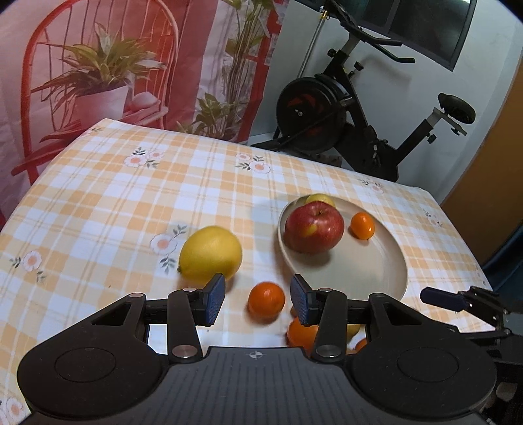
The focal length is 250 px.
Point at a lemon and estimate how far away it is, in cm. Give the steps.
Location: (211, 251)
Edge pixels: (185, 241), (236, 271)
Span in the image = sqrt((236 - 185)^2 + (271 - 241)^2) = 59 px
Actual span: about 5.4 cm
Distance = focal length * actual span / span in the image = 250 * 5.4 / 59 = 22.9 cm
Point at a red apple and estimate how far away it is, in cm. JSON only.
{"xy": [314, 226], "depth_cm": 26.2}
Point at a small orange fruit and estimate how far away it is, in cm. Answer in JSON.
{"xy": [362, 223], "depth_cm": 33.4}
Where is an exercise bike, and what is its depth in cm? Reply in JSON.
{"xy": [313, 107], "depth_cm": 126.5}
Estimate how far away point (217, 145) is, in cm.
44.9
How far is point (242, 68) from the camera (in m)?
0.76
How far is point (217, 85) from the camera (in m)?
0.73
